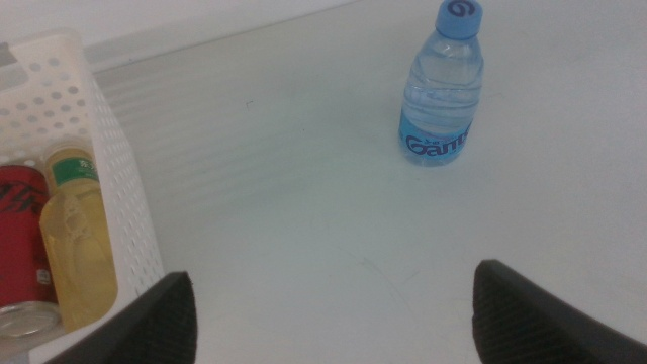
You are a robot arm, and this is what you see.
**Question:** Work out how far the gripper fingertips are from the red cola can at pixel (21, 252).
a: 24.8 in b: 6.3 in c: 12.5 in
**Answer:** c

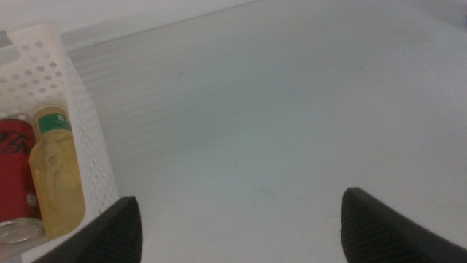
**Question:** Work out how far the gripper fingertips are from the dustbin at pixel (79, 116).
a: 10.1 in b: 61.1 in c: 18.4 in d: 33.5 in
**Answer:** a

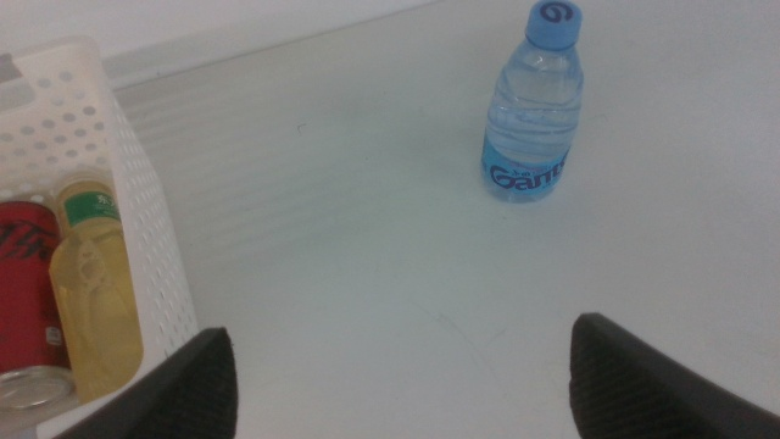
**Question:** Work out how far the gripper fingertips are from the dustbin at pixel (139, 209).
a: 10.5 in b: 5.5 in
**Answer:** a

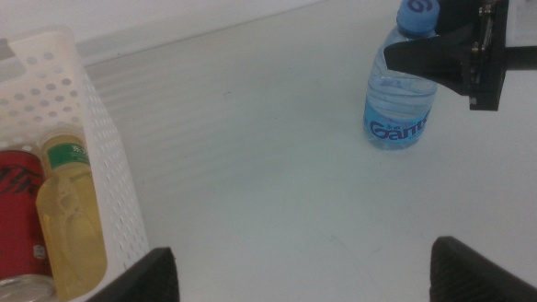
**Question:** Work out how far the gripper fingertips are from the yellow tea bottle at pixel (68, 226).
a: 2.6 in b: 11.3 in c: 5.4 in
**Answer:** b

